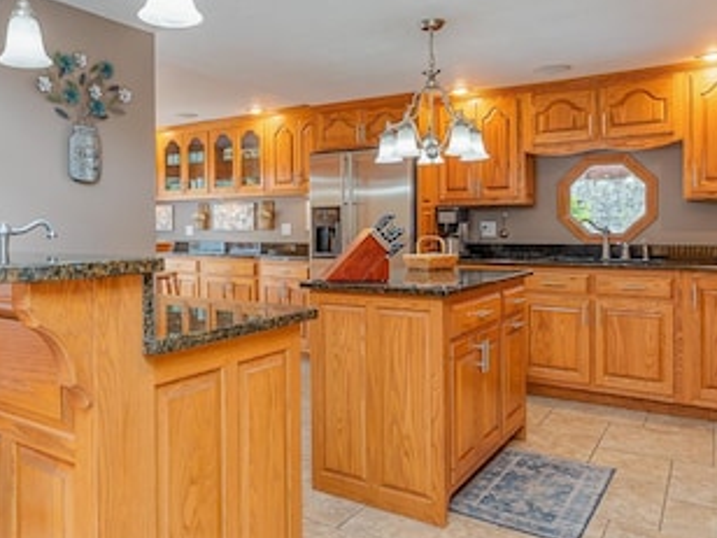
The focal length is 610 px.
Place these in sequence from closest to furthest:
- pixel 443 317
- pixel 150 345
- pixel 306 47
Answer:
pixel 150 345
pixel 443 317
pixel 306 47

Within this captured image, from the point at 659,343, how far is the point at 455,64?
2.21 meters

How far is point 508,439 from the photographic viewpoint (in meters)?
3.34

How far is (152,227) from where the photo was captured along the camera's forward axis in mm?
3241

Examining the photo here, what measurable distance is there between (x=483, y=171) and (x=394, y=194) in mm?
721

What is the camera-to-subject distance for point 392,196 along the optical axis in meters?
5.07

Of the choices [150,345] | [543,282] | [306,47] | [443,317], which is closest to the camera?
[150,345]

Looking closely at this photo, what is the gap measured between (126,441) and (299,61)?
333 centimetres

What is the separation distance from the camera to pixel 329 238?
532cm

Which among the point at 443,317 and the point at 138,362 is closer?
the point at 138,362

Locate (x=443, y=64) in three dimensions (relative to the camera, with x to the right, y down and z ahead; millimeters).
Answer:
(538, -1379, 4064)

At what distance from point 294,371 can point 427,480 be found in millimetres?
1219

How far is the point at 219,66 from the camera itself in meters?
3.98

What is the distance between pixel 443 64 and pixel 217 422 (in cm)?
337

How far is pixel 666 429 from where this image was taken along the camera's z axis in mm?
3840

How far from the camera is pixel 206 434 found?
1.25 metres

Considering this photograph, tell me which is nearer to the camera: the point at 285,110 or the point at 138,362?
the point at 138,362

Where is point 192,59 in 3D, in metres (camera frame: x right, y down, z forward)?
(-1.11, -1.38, 3.80)

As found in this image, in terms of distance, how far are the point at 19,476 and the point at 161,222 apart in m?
6.10

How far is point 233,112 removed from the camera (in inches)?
222

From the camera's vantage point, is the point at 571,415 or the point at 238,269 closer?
the point at 571,415

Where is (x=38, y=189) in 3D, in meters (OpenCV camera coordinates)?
(-1.52, -0.37, 2.67)

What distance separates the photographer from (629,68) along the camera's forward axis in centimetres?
430
